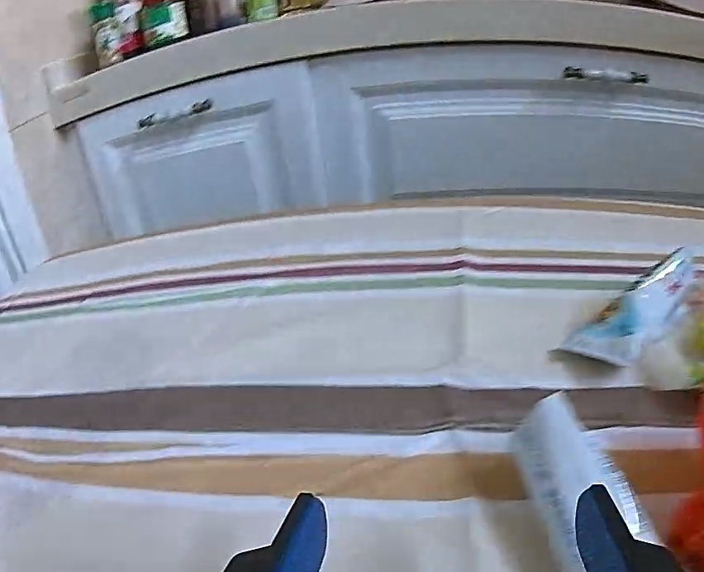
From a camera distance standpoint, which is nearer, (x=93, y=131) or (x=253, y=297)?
(x=253, y=297)

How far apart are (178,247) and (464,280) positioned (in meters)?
0.260

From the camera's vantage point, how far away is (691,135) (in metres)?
0.603

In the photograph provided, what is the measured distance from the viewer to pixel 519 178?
0.691 metres

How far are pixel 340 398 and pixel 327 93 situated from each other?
532 millimetres

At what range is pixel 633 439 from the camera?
181 mm

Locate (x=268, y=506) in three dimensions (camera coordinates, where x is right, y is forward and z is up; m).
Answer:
(-0.036, 0.187, -0.086)

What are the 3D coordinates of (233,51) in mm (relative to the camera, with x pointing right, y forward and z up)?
(-171, 627, 320)

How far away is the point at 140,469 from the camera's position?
0.215m

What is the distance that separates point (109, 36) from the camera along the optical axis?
64.7 cm

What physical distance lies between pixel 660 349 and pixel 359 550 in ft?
0.600

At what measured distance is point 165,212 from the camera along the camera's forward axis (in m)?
0.770

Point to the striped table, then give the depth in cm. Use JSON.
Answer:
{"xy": [196, 483], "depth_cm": 20.4}

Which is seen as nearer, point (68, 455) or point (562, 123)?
point (68, 455)

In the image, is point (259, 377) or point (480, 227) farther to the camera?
point (480, 227)

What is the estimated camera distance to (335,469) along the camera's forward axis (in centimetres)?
19.8

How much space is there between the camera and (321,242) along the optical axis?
1.273 ft

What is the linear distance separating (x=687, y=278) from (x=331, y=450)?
0.210 m
